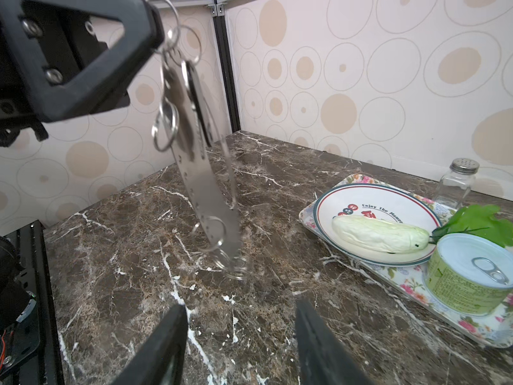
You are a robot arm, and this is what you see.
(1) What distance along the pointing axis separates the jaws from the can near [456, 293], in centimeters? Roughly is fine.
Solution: 12 cm
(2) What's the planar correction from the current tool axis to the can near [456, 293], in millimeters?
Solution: Right 262 mm, down 133 mm
